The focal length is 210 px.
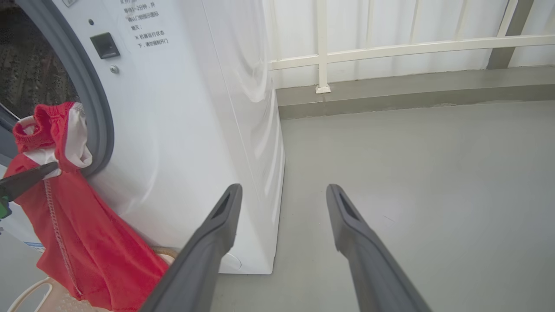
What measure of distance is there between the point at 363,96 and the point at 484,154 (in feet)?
1.625

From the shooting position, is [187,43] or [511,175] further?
[511,175]

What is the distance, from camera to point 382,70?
1.075m

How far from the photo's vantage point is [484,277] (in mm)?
394

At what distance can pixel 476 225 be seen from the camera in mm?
481

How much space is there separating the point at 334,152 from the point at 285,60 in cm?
51.1

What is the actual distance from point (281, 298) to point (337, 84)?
3.447 feet

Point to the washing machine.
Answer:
(187, 130)

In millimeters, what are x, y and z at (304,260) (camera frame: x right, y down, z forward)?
(62, 204, 484)

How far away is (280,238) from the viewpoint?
536 mm

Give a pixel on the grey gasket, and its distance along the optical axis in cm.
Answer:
(96, 112), 24.9 cm

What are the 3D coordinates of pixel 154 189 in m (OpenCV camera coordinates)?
(-0.174, 0.026, 0.301)

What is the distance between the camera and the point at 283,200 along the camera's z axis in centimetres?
63.8

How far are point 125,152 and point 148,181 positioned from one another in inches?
1.91

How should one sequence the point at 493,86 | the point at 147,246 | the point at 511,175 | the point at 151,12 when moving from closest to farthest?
the point at 151,12 < the point at 147,246 < the point at 511,175 < the point at 493,86

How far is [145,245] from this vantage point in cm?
36.3

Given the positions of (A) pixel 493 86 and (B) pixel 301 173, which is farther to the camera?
(A) pixel 493 86

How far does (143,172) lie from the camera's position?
0.989 feet

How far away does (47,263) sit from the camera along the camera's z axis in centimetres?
33.3
